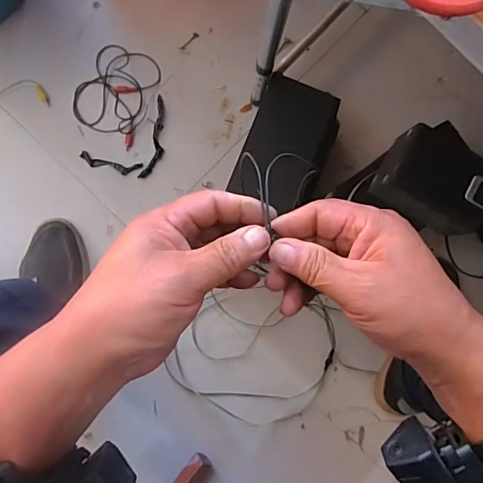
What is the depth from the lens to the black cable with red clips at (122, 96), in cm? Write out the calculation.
Edges: (138, 51), (98, 133)
True size parallel to the image plane ≈ 16.0 cm
Apparent size = √((138 - 98)² + (133 - 51)²) = 91 px
Focal length ≈ 440 px
Distance = focal length × true size / apparent size = 440 × 16.0 / 91 = 77.4 cm
